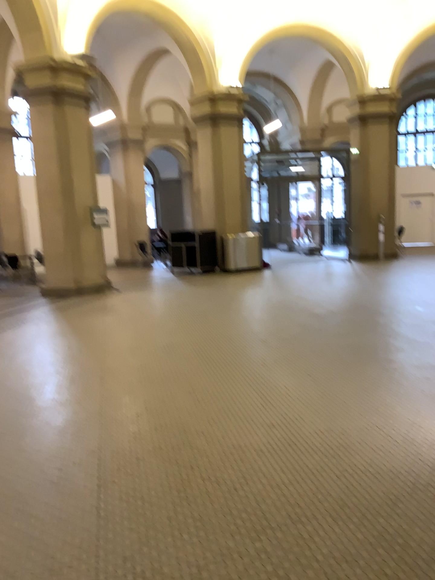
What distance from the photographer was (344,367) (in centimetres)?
460

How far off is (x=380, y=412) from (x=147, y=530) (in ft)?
6.52

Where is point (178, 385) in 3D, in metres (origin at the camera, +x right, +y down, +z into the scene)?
(-0.36, 0.88, 4.37)

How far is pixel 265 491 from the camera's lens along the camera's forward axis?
8.66ft

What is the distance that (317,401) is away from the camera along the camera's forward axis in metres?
3.86

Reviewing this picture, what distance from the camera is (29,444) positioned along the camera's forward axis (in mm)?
3375

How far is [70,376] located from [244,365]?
5.63 feet

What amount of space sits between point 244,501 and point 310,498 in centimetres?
35

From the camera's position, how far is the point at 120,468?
9.71ft

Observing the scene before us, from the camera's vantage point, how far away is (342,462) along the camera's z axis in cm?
291

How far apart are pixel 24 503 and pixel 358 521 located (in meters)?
1.77

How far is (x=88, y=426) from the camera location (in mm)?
3604

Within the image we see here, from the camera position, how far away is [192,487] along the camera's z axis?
272 centimetres

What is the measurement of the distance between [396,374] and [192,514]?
102 inches

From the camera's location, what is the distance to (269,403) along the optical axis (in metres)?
3.87

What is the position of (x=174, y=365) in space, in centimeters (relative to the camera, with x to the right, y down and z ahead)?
(-45, 78, 493)

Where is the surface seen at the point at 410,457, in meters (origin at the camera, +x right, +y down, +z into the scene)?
(1.16, 1.02, 2.92)
